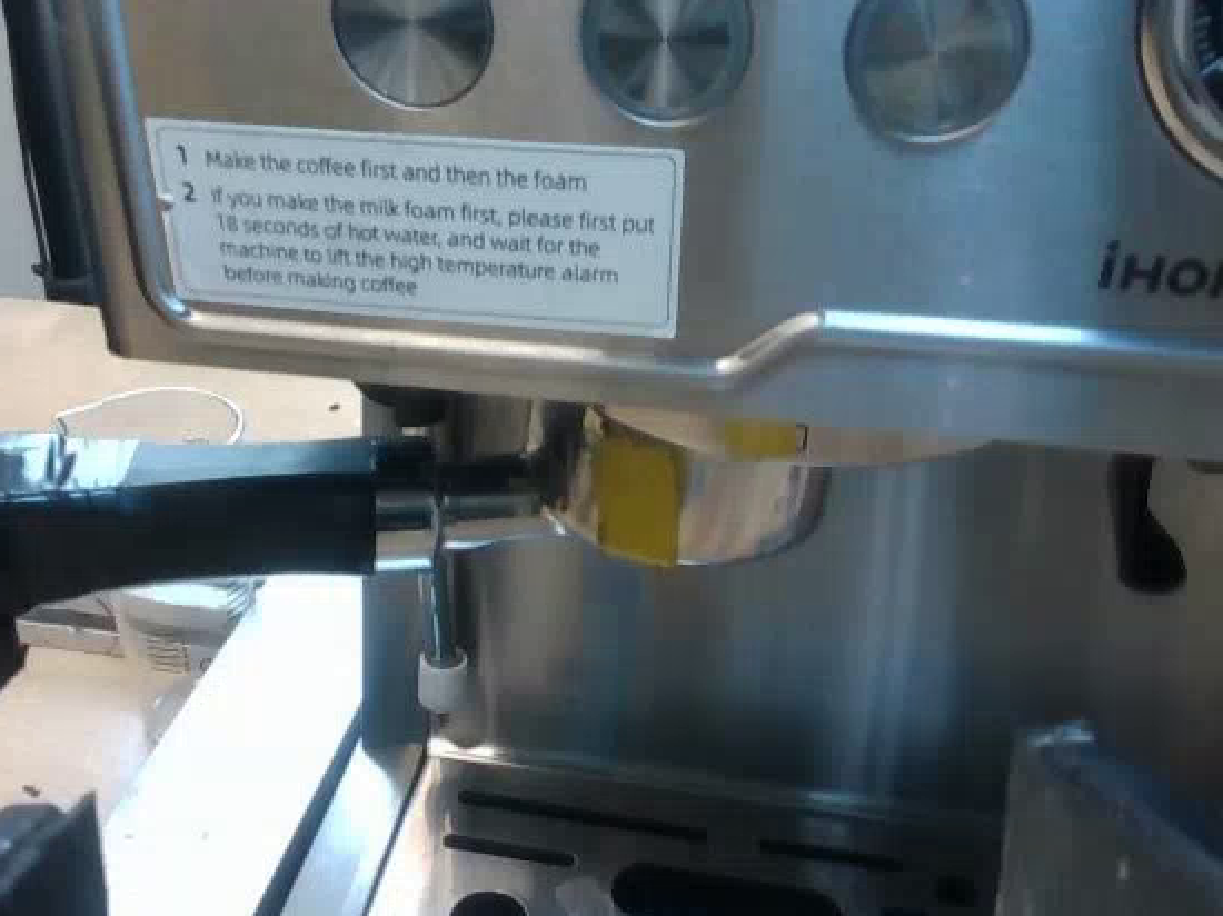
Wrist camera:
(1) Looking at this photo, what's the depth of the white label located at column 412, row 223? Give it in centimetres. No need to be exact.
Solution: 18 centimetres
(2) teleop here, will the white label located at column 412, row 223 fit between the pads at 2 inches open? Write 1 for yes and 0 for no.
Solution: 1
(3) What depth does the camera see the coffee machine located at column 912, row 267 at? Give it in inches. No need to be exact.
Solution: 7 inches
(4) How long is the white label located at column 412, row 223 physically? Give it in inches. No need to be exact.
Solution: 3 inches
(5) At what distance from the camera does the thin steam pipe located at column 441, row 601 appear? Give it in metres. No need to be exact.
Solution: 0.34 metres
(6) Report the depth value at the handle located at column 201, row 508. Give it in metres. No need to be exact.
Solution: 0.25 metres
